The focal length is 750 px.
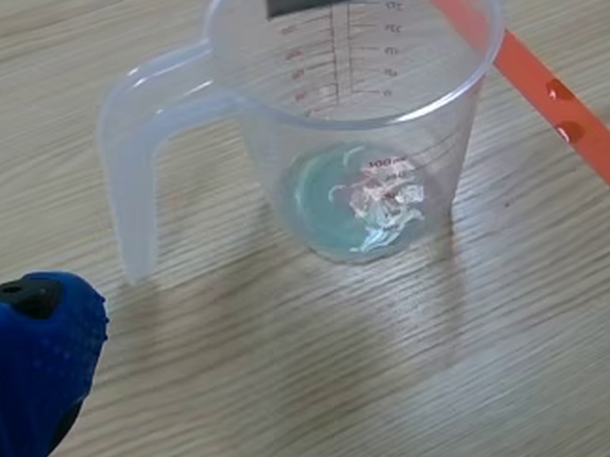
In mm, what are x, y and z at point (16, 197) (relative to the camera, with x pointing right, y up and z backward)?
(-121, 13, -318)

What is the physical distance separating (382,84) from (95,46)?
0.155 m

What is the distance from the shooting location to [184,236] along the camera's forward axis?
0.979ft

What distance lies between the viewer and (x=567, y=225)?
0.288 metres

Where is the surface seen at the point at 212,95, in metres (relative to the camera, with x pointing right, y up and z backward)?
(-0.029, 0.041, -0.236)

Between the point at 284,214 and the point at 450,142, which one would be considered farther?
the point at 284,214

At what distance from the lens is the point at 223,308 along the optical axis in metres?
0.277

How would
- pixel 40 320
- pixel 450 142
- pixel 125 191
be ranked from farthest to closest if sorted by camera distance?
pixel 125 191
pixel 450 142
pixel 40 320

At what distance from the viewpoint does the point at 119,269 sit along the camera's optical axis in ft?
0.957

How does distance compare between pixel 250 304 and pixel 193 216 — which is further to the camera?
pixel 193 216

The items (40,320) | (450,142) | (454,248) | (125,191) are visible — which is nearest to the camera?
(40,320)

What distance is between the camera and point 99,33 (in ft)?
1.243

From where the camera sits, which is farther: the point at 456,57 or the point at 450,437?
the point at 456,57

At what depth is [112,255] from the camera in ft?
0.972

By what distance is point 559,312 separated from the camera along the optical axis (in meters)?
0.265

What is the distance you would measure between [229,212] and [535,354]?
0.432ft

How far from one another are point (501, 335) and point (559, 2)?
193mm

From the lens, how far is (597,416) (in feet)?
0.789

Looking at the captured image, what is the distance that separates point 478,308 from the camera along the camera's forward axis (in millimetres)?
269

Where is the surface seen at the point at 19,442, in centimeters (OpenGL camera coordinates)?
(-3.7, -2.8, -9.7)

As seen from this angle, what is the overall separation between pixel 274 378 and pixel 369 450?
4.2cm

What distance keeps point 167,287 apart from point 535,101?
0.180 metres

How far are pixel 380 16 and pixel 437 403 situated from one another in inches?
5.51
